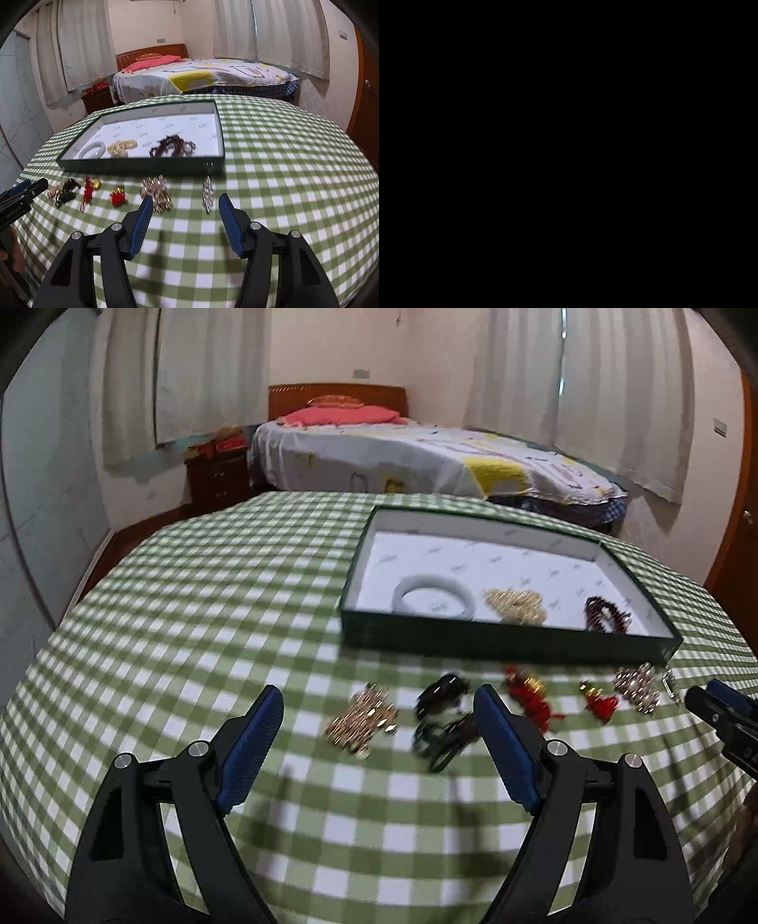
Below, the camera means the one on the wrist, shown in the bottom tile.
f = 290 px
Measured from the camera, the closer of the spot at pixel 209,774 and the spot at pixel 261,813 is the spot at pixel 209,774.
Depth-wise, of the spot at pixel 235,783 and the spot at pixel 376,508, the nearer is the spot at pixel 235,783.
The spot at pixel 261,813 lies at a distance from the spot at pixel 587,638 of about 23.8 cm.
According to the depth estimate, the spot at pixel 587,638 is 17.7 cm from the camera.
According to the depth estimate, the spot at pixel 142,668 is 17.4 cm from the camera.
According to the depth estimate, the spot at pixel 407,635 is 19.3 cm from the camera.
